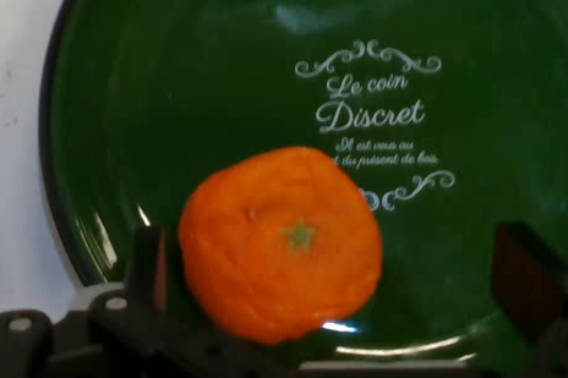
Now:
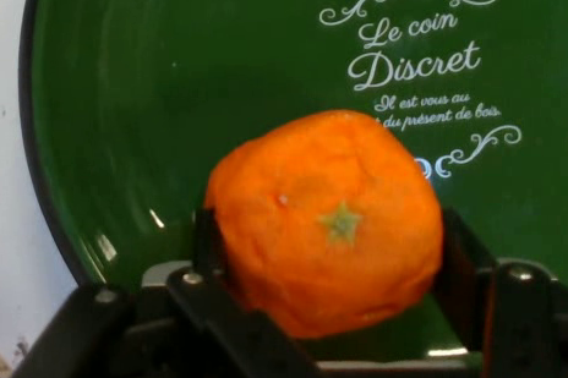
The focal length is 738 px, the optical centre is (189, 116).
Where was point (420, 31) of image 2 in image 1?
[377, 88]
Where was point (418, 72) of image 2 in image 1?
[373, 121]
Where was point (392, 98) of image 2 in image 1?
[350, 140]
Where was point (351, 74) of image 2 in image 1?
[318, 117]
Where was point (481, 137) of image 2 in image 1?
[421, 179]
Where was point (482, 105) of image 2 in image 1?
[424, 153]
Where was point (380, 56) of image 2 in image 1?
[342, 105]
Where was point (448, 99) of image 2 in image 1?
[396, 145]
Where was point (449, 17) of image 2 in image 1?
[401, 79]
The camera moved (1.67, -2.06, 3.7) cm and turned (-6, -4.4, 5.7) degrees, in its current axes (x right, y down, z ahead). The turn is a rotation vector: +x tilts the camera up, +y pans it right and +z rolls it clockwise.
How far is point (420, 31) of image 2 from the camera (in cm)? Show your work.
Match in image 1: (377, 88)
Lens distortion: small
Without the rotation = (377, 88) rotated by (6, 4.4, -5.7) degrees = (433, -14)
Disparity in y = -14 − 31 = -45 px
Pixels from centre = -14 − 116 = -130 px
Depth = (focal length × move down − pixels from centre × move ahead) / disparity = (738 × (-2.06) − (-130) × 3.7) / (-45) = (-1520.28 − (-481)) / (-45) = -1039.28 / (-45) = 23.1 cm
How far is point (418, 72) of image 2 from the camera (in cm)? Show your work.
Match in image 1: (373, 121)
Lens distortion: small
Without the rotation = (373, 121) rotated by (6, 4.4, -5.7) degrees = (431, 21)
Disparity in y = 21 − 72 = -51 px
Pixels from centre = 21 − 116 = -95 px
Depth = (focal length × move down − pixels from centre × move ahead) / disparity = (738 × (-2.06) − (-95) × 3.7) / (-51) = (-1520.28 − (-351.5)) / (-51) = -1168.78 / (-51) = 22.9 cm
